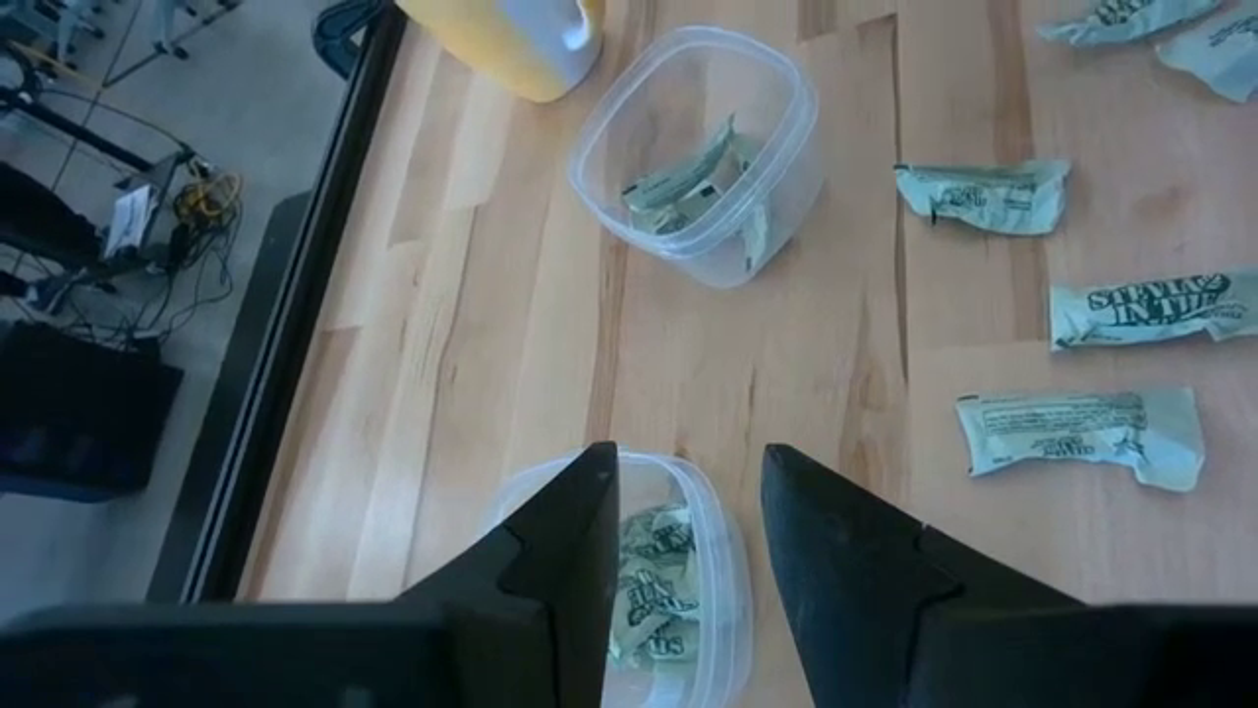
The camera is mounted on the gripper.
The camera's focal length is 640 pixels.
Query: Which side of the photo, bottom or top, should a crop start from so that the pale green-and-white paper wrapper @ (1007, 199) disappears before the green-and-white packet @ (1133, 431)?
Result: top
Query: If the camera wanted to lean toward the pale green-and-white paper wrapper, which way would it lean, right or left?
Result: right
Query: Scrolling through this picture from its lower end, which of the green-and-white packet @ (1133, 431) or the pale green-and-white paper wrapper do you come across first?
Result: the green-and-white packet
